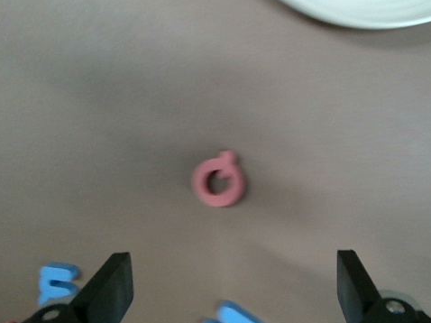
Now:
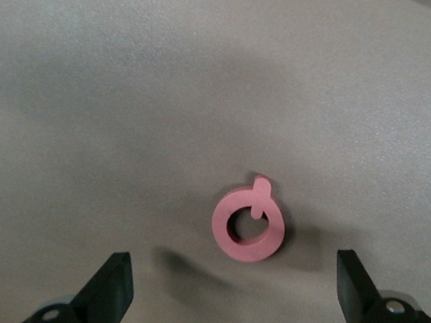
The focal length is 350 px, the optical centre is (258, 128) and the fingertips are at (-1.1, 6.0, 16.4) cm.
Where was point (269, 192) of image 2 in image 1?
[235, 161]
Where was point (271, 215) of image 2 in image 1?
[235, 176]
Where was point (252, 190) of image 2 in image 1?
[222, 159]
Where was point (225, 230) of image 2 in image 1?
[200, 184]
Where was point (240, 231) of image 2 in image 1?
[212, 185]
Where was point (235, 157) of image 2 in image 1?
[221, 132]
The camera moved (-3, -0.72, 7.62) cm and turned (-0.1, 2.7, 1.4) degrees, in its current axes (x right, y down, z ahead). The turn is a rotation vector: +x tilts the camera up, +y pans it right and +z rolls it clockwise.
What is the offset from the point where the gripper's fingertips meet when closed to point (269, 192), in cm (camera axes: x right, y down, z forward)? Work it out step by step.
In image 1: (235, 161)
Lens distortion: small
With the camera's turn undone = (235, 161) rotated by (0.1, -2.7, -1.4) degrees = (219, 161)
Parallax in x = 219 - 269 = -50 px
Pixels from centre = 219 - 258 = -39 px
Depth = (focal length × move right - pixels from centre × move ahead) / parallax = (350 × (-3) - (-39) × 7.62) / (-50) = (-1050 - (-297.18)) / (-50) = -752.82 / (-50) = 15.1 cm
Right of the camera = (x - centre x) × depth / focal length = (269 - 258) × 15.1 / 350 = 0.5 cm
Down from the camera = (y - centre y) × depth / focal length = (192 - 128) × 15.1 / 350 = 2.8 cm
Offset = (right, down, depth) - fingertips = (0.5, 2.8, 15.1) - (-1.1, 6.0, 16.4) = (1.6, -3.2, -1.3) cm
Is that point where the fingertips would close? no
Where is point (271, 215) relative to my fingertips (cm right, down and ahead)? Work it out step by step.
In image 1: (235, 176)
Lens distortion: small
With the camera's turn undone = (235, 176) rotated by (0.1, -2.7, -1.4) degrees = (220, 176)
Parallax in x = 220 - 271 = -51 px
Pixels from centre = 220 - 258 = -38 px
Depth = (focal length × move right - pixels from centre × move ahead) / parallax = (350 × (-3) - (-38) × 7.62) / (-51) = (-1050 - (-289.56)) / (-51) = -760.44 / (-51) = 14.9 cm
Right of the camera = (x - centre x) × depth / focal length = (271 - 258) × 14.9 / 350 = 0.6 cm
Down from the camera = (y - centre y) × depth / focal length = (215 - 128) × 14.9 / 350 = 3.7 cm
Offset = (right, down, depth) - fingertips = (0.6, 3.7, 14.9) - (-1.1, 6.0, 16.4) = (1.7, -2.3, -1.5) cm
Is that point where the fingertips would close? no
